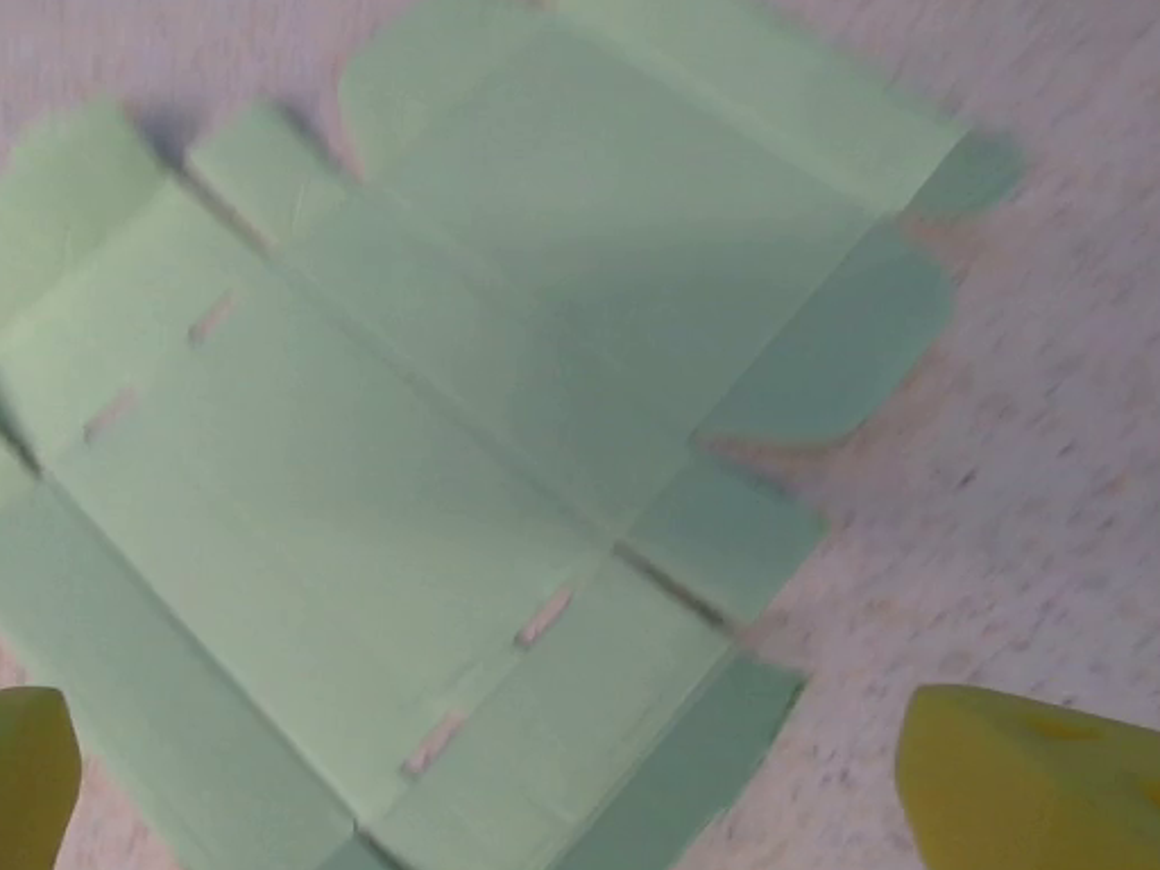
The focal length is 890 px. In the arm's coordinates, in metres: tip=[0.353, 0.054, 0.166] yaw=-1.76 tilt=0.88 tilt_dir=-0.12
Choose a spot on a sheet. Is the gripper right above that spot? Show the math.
Sheet: at (424, 461)
Where the gripper would land: (533, 771)
Error right in the image ≈ -0.030 m
Error up in the image ≈ 0.087 m
Image right, in the arm's axes = (cos(yaw), sin(yaw)) = (cos(-1.76), sin(-1.76)) = (-0.188, -0.982)
Image up, in the arm's axes = (-sin(yaw), cos(yaw)) = (0.982, -0.188)
Move = error right × image right + error up × image up = -0.030 × (-0.188, -0.982) + 0.087 × (0.982, -0.188) = (0.091, 0.013) m
New position = tip + move = (0.353, 0.054) + (0.091, 0.013) = (0.444, 0.067) m
Length of the move = √(0.091² + 0.013²) = 0.092 m
Lined up (within 0.02 m)? 0.092 ≥ 0.02, so no
